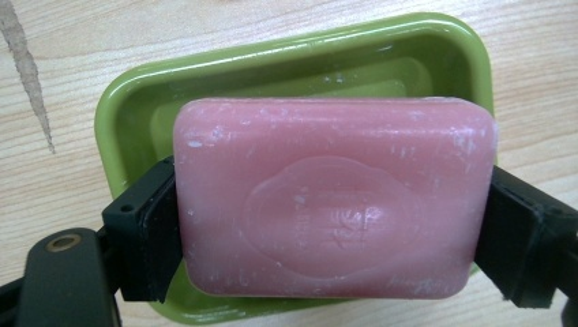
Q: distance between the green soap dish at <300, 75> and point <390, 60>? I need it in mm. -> Going straight from the green soap dish at <300, 75> to point <390, 60> covers 34 millimetres.
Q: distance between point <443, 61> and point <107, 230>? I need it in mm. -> Going straight from point <443, 61> to point <107, 230> covers 109 millimetres.
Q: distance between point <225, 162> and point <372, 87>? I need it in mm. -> Going straight from point <225, 162> to point <372, 87> covers 76 millimetres.
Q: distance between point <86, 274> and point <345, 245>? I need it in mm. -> Going straight from point <86, 274> to point <345, 245> covers 54 millimetres.
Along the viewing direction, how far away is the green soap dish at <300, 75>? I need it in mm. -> From the lens, the green soap dish at <300, 75> is about 108 millimetres away.
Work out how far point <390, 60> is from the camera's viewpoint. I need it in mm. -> The range from the camera to point <390, 60> is 109 millimetres.
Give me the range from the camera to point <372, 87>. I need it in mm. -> In camera coordinates, point <372, 87> has a depth of 118 millimetres.
